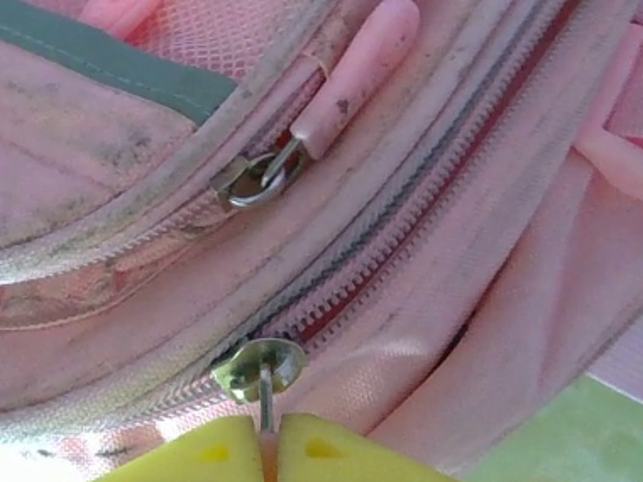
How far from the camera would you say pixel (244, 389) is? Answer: about 9.6 cm
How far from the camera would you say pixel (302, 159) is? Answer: about 10.4 cm
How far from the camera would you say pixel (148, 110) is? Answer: about 10.7 cm
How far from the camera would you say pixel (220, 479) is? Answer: about 7.4 cm
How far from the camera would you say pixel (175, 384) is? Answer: about 10.2 cm
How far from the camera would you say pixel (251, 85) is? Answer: about 10.3 cm
